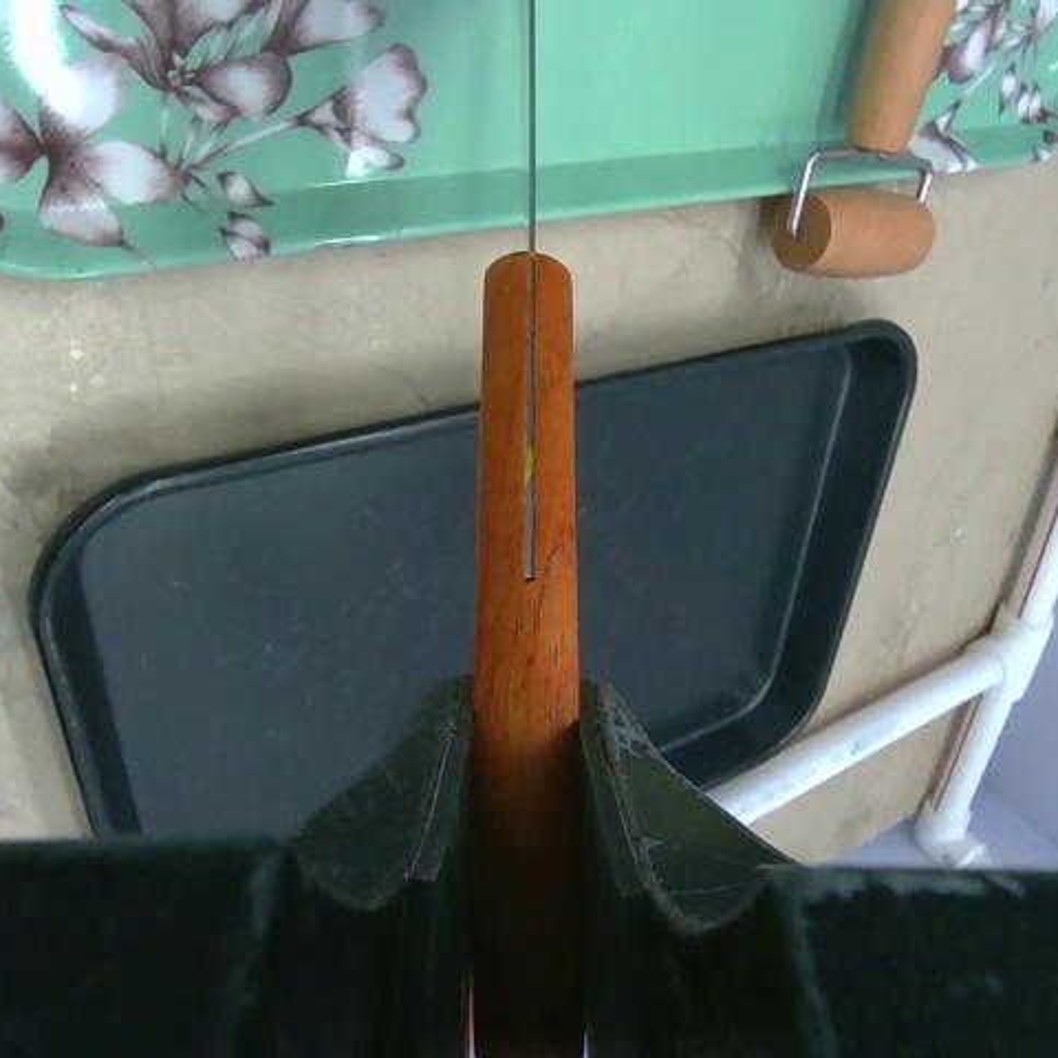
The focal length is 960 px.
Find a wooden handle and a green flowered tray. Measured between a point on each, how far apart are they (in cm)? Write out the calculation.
Wooden handle: pixel (530, 799), depth ≈ 11.4 cm
Green flowered tray: pixel (89, 137), depth ≈ 21.3 cm
Difference in the image plane ≈ 15.8 cm
Depth difference = 21.3 - 11.4 = 9.9 cm
Straight-line distance = √(difference in the image plane² + depth difference²) = √(15.8² + 9.9²) = 18.6 cm
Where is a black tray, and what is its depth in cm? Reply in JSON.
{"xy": [256, 583], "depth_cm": 29.9}
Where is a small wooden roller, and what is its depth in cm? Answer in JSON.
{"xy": [867, 230], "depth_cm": 32.2}
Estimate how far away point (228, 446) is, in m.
0.273
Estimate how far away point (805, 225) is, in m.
0.318
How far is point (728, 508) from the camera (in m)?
0.414
